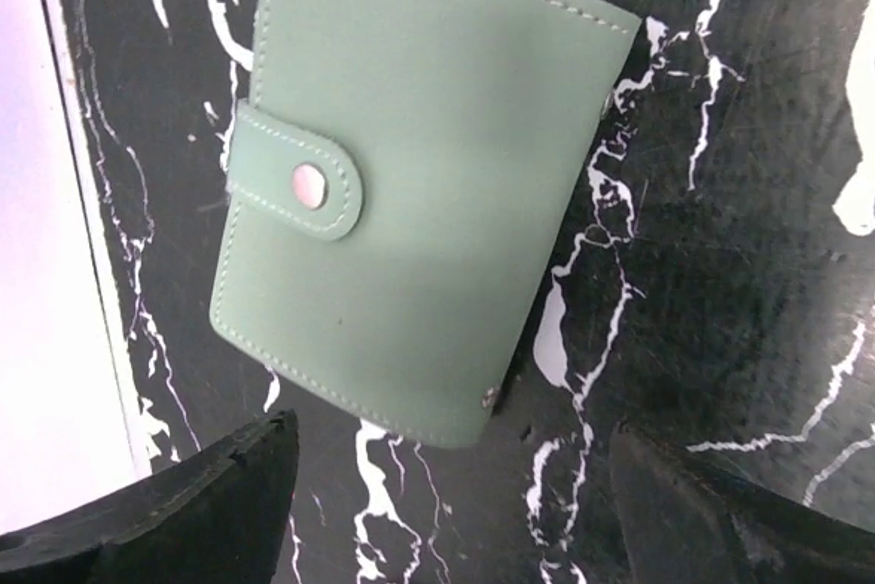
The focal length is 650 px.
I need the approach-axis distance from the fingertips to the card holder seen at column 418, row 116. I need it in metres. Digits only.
0.036
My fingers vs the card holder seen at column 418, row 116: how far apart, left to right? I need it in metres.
left: 0.006
